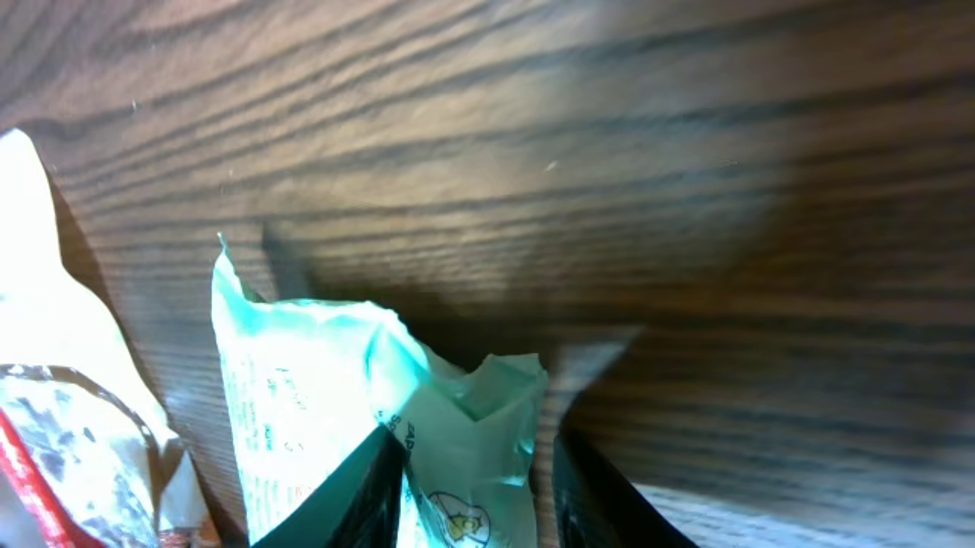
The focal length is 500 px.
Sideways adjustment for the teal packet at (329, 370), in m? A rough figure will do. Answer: left 0.03 metres
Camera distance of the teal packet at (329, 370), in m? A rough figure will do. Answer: 0.09 metres
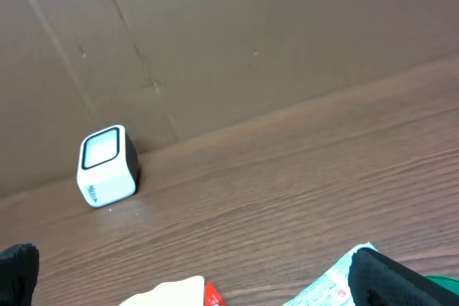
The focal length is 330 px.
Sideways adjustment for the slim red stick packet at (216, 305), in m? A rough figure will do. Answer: right 0.02 metres
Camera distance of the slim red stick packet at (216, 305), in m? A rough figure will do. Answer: 0.28 metres
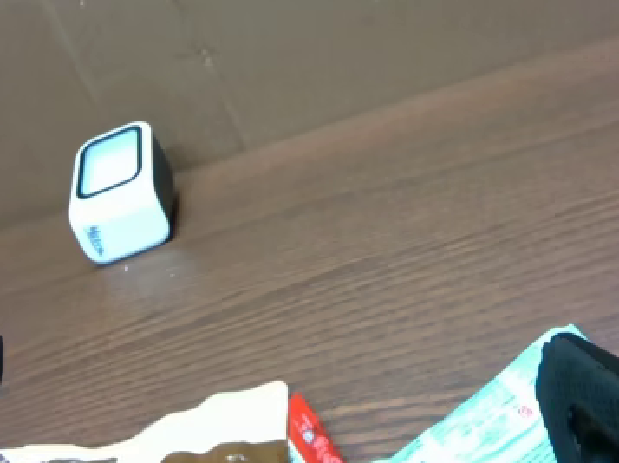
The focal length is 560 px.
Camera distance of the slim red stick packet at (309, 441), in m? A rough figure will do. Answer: 0.28 metres
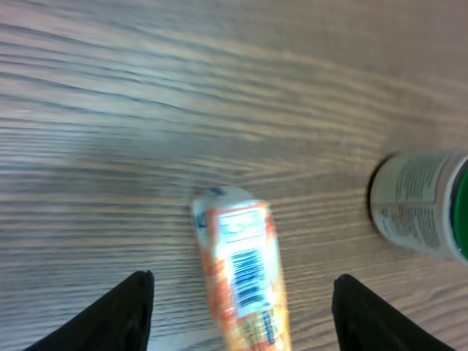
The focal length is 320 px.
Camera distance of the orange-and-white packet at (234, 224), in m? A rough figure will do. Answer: 0.13 metres
